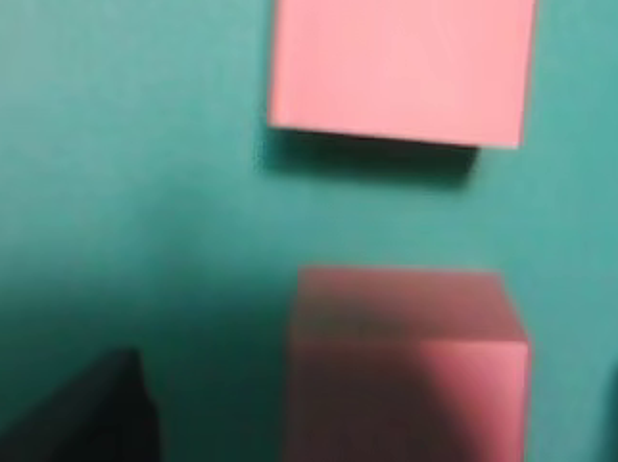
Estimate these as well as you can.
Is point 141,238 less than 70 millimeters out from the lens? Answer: nope
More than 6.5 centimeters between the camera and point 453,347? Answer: yep
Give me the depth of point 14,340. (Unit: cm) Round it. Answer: 15 centimeters
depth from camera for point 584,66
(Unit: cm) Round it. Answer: 13 centimeters
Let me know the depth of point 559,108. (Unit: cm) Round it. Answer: 13 centimeters
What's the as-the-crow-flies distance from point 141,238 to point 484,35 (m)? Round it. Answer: 0.06 meters
